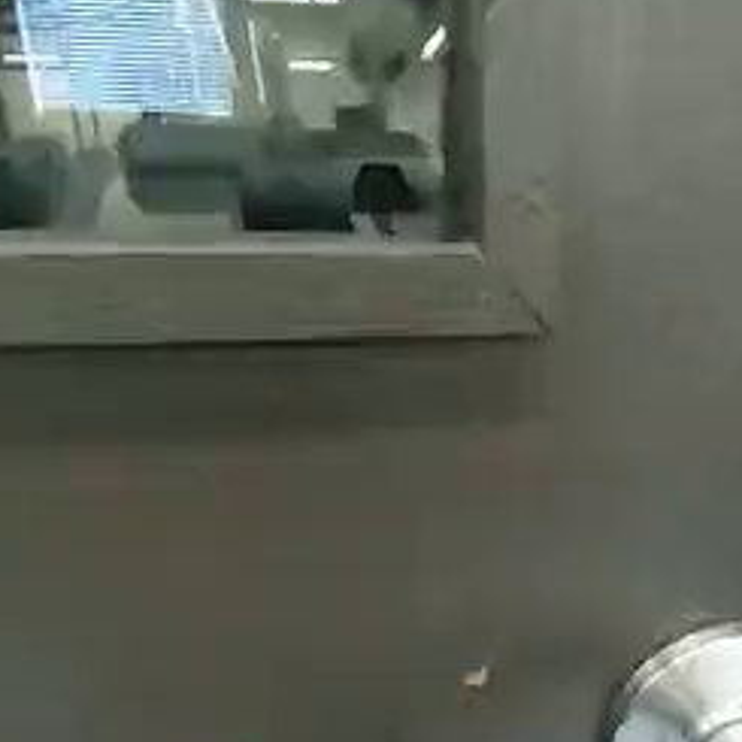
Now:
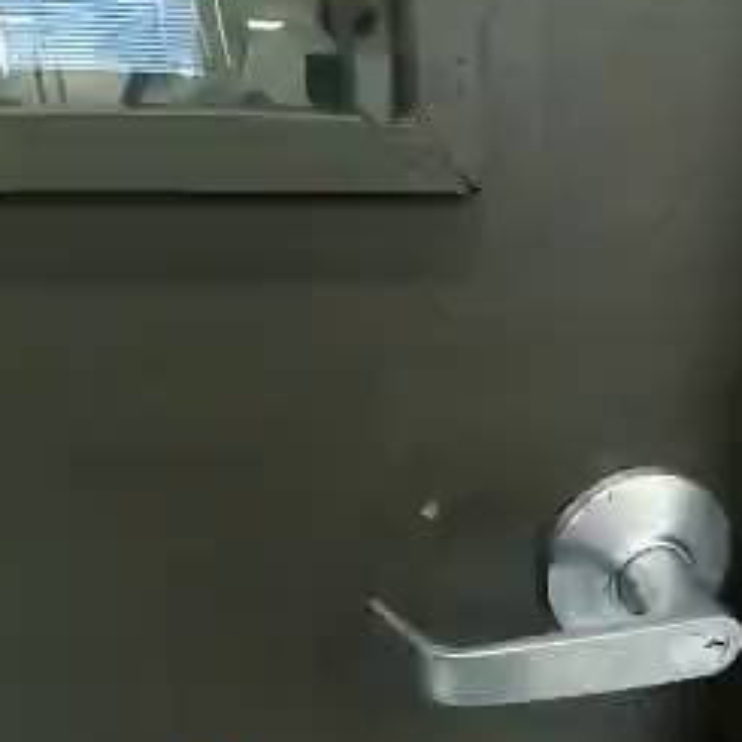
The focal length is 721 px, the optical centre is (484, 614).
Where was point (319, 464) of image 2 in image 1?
[352, 629]
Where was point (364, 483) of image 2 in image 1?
[404, 647]
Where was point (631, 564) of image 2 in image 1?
[713, 735]
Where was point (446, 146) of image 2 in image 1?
[514, 282]
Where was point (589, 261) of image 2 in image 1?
[678, 401]
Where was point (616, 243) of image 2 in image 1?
[711, 381]
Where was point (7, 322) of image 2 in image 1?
out of view
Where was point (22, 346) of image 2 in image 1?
[4, 512]
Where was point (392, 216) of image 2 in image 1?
[445, 358]
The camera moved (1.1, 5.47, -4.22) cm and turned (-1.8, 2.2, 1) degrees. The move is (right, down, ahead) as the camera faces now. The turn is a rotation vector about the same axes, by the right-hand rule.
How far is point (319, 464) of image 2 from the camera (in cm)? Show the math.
Same point in image 1: (352, 629)
Lens distortion: small
Corrected for the turn = (352, 629) rotated by (1.8, -2.2, -1) degrees = (323, 609)
Shift in y = 609 - 464 = 145 px
Pixels from centre = 609 - 614 = -5 px
Depth = (focal length × move down - pixels from centre × move ahead) / shift = (721 × 5.47 - (-5) × (-4.22)) / 145 = (3943.87 - 21.1) / 145 = 3922.77 / 145 = 27.1 cm
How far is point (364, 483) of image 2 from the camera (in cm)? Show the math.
Same point in image 1: (404, 647)
Lens distortion: small
Corrected for the turn = (404, 647) rotated by (1.8, -2.2, -1) degrees = (376, 626)
Shift in y = 626 - 483 = 143 px
Pixels from centre = 626 - 614 = 12 px
Depth = (focal length × move down - pixels from centre × move ahead) / shift = (721 × 5.47 - 12 × (-4.22)) / 143 = (3943.87 - (-50.64)) / 143 = 3994.51 / 143 = 27.9 cm
